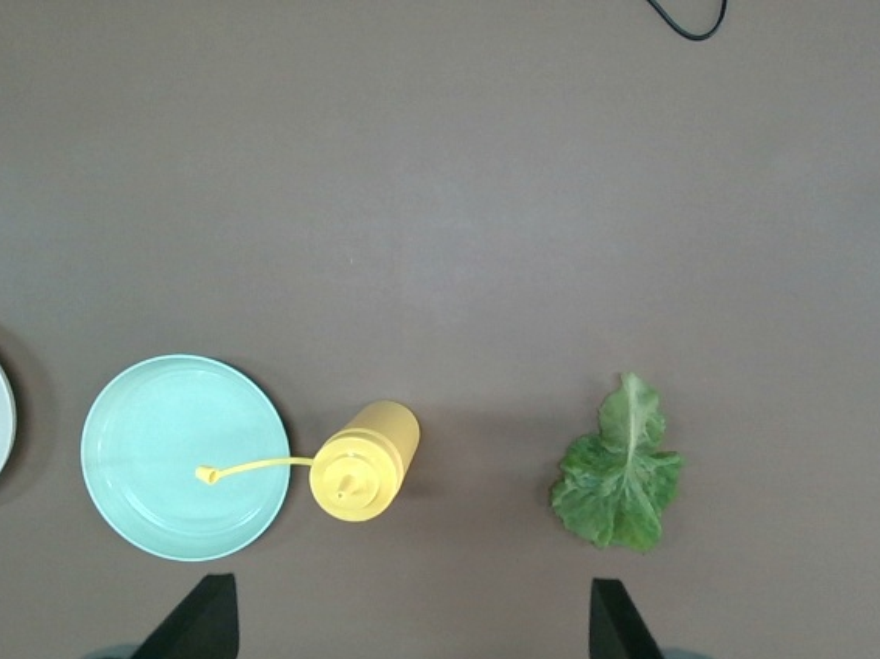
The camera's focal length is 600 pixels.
Seen from the camera, would moving rightward make the gripper's sideways miss of the yellow squeeze bottle at (360,465) worse?
Yes
After trading the spots of the green lettuce leaf and the yellow squeeze bottle at (360,465), which way would the green lettuce leaf have moved in the picture, right or left?
Left
The green lettuce leaf lands on which side, left or right, if the image is flipped top-to-bottom?
Right
